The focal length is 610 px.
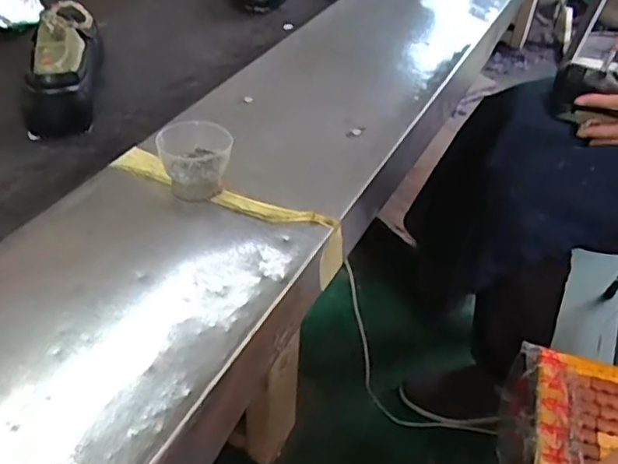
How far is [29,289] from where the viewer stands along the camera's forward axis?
0.45 m

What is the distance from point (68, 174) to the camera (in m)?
0.61

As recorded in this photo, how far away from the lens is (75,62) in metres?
0.67

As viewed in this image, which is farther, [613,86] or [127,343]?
[613,86]

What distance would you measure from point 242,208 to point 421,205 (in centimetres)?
41.8

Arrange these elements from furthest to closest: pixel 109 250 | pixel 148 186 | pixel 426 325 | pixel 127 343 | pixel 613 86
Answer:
pixel 426 325 → pixel 613 86 → pixel 148 186 → pixel 109 250 → pixel 127 343

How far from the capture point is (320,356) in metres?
1.21

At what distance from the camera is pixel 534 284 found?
3.087ft

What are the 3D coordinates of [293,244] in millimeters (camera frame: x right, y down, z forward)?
(-12, 10, 499)

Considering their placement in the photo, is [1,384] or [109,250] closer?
[1,384]

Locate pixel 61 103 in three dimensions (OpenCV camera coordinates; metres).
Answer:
(-0.261, -0.136, 0.650)

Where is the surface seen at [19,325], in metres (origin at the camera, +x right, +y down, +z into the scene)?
(-0.200, 0.064, 0.424)

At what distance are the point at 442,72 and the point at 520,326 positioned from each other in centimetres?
47.8

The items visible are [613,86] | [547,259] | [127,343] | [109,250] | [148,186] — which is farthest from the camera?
[547,259]

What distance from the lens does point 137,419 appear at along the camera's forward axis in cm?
38.0

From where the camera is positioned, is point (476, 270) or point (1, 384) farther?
point (476, 270)

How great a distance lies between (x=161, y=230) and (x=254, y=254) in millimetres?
86

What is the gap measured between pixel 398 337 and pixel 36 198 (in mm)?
882

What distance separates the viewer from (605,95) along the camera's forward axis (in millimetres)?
806

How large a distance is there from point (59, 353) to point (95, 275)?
72 mm

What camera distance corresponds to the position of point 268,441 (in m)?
0.99

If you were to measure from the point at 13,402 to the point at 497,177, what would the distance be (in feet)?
2.23

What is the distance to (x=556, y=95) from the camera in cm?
85.1
